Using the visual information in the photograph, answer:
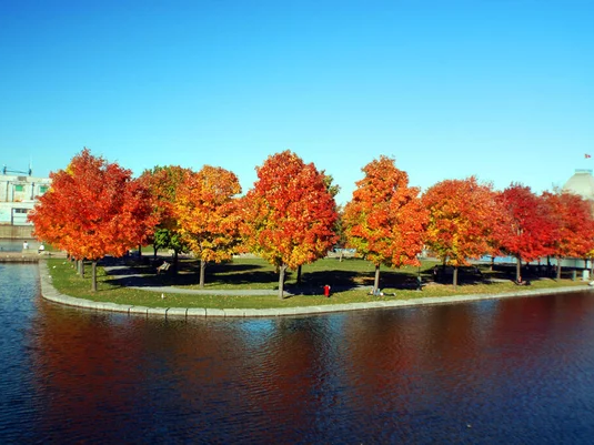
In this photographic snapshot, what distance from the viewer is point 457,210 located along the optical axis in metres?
46.9

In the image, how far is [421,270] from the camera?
225 ft

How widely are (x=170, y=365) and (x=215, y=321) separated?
8943 millimetres

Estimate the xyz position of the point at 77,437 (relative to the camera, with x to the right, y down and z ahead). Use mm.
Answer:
(-6434, 6309, 14626)

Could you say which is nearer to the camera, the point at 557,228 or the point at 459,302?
the point at 459,302

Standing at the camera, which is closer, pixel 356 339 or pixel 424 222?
pixel 356 339

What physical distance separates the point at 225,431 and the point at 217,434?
0.35 m

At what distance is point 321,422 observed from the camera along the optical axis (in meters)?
16.6

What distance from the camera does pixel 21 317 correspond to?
29.3 meters

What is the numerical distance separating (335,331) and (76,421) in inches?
651

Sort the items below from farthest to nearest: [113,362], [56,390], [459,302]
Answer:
[459,302], [113,362], [56,390]

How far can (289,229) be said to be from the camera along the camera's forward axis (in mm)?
36023

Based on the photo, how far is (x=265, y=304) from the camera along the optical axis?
35.1m

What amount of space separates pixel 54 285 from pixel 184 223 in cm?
1162

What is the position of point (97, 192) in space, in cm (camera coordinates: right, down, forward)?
(-1484, -223, 3708)

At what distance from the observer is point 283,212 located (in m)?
36.9

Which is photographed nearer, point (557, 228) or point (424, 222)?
point (424, 222)

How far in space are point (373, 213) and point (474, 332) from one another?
13.3 m

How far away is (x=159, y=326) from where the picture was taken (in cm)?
2835

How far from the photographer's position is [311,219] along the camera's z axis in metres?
36.9

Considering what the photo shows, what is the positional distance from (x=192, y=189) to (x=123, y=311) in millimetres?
12928

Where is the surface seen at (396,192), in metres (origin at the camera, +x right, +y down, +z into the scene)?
(8.48, -2.54, 41.69)

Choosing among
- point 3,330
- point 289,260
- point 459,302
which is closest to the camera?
point 3,330
